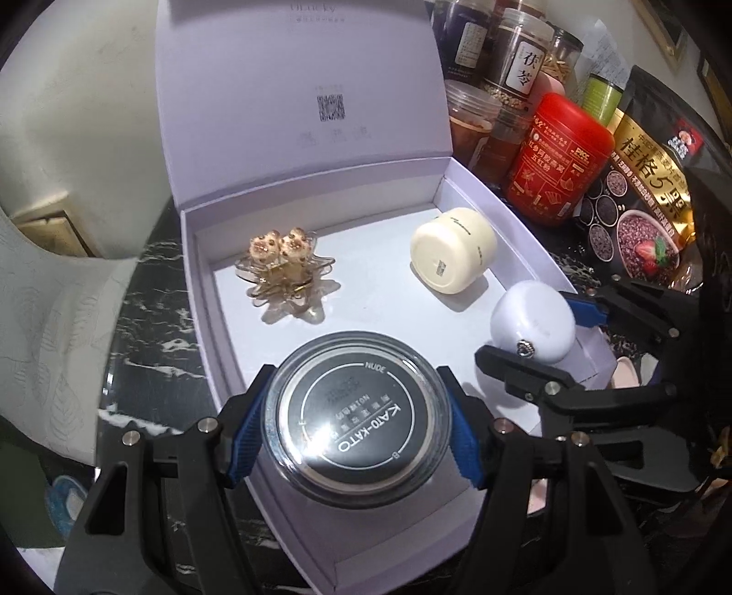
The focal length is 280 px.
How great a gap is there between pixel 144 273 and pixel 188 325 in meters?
0.07

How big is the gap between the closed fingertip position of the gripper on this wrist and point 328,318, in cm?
5.7

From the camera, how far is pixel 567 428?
3.04 inches

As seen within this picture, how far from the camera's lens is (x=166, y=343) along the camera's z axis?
15.7cm

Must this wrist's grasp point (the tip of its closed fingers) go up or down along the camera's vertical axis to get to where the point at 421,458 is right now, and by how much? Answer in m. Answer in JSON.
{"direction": "down", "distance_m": 0.019}

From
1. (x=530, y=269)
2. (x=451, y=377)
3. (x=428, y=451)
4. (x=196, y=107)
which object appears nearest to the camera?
(x=428, y=451)

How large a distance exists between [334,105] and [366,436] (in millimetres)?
191

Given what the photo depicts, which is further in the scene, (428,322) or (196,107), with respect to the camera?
(428,322)

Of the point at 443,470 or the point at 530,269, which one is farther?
the point at 530,269

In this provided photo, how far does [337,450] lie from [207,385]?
4.39 inches

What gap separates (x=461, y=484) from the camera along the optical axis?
13.4 cm

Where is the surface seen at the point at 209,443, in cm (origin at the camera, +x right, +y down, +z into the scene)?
(-4.3, 4.3, 6.5)

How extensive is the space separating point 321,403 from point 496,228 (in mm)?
195

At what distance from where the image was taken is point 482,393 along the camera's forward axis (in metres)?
0.17

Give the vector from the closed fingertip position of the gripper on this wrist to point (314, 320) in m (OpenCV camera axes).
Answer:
(-0.028, -0.018, 0.049)

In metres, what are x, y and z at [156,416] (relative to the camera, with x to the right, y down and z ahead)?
(-0.126, 0.077, 0.131)

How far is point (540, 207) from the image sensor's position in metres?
0.26

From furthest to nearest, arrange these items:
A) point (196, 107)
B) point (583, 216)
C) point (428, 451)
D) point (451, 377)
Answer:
point (583, 216), point (196, 107), point (451, 377), point (428, 451)

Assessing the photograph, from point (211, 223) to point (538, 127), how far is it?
0.33 meters

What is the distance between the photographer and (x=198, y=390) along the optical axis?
0.15m

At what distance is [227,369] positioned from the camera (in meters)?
0.13

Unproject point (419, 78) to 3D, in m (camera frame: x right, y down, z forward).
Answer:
(0.050, -0.174, 0.176)

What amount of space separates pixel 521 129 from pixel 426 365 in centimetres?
29.1

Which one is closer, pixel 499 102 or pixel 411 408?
pixel 411 408

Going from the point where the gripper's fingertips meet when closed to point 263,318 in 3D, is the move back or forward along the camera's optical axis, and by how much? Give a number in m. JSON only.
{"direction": "forward", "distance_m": 0.044}

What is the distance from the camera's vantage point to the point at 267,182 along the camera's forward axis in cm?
16.4

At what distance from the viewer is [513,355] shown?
0.12 metres
